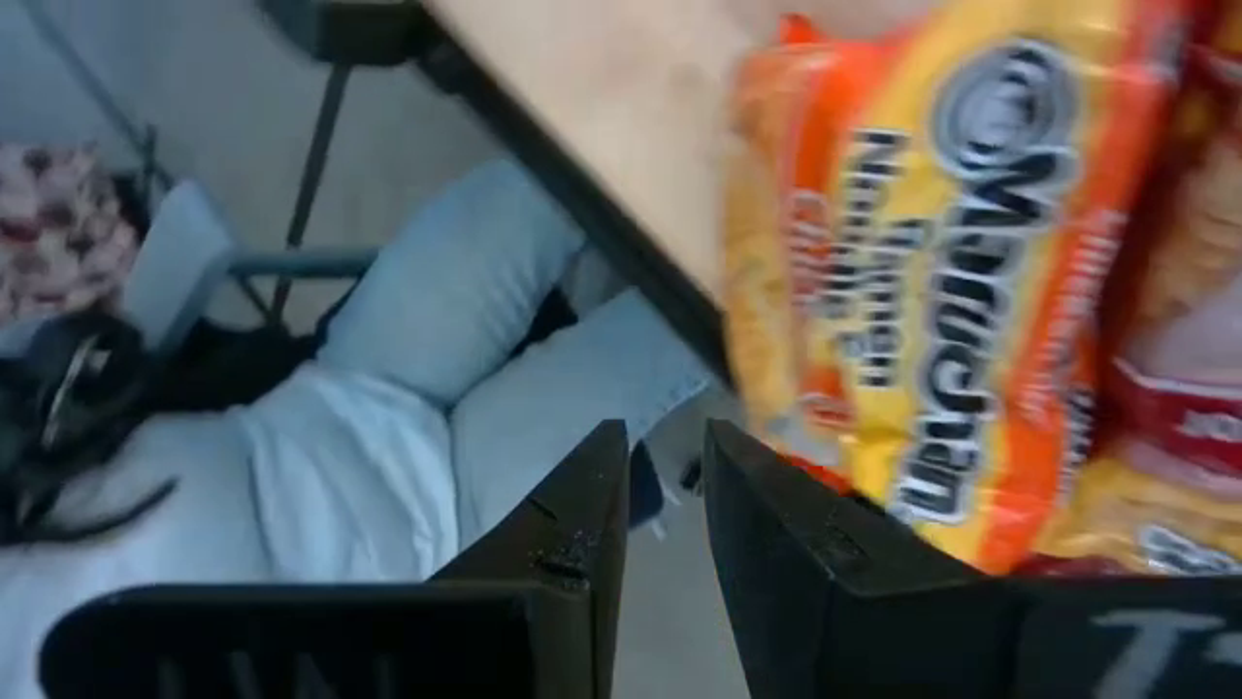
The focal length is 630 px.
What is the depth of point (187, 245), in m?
0.67
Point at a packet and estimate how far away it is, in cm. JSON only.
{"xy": [938, 158], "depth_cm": 10.9}
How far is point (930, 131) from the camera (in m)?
0.11
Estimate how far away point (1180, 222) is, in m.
0.10
